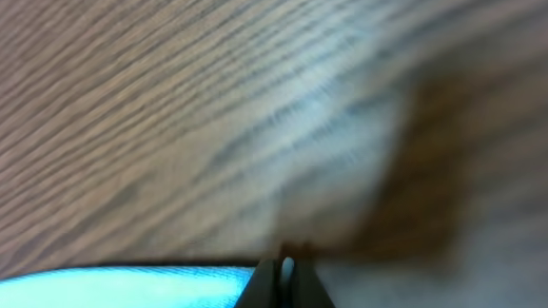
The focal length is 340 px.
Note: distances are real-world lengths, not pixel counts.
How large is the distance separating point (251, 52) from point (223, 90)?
14mm

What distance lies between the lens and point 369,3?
0.09 m

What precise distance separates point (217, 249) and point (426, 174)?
0.07 m

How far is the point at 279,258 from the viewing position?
107 mm

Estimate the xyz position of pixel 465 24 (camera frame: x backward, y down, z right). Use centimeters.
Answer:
(-8.1, -3.1, 4.6)

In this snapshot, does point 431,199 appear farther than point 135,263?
No

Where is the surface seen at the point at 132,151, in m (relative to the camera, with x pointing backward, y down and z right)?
(-0.118, -0.001, -0.048)

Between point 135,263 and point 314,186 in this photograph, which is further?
point 135,263

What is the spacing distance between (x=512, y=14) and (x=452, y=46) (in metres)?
0.01

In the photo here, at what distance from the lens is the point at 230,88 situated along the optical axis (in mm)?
103

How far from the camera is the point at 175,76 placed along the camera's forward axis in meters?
0.11

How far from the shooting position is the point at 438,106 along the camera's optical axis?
8.6cm

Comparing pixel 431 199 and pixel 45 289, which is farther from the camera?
pixel 45 289

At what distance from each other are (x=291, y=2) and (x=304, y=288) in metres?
0.07

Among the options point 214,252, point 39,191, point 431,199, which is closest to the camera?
point 431,199

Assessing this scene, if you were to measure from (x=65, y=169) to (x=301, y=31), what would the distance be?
3.95 inches

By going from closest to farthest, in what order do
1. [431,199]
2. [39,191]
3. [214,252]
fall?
[431,199], [214,252], [39,191]

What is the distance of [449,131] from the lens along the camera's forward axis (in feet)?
0.28

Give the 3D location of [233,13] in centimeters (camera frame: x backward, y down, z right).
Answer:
(-9.8, -4.0, -1.2)

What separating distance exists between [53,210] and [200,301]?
2.76 inches

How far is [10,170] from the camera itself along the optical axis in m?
0.14

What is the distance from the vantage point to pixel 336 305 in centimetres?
10.4

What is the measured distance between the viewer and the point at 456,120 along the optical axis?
8.5 cm
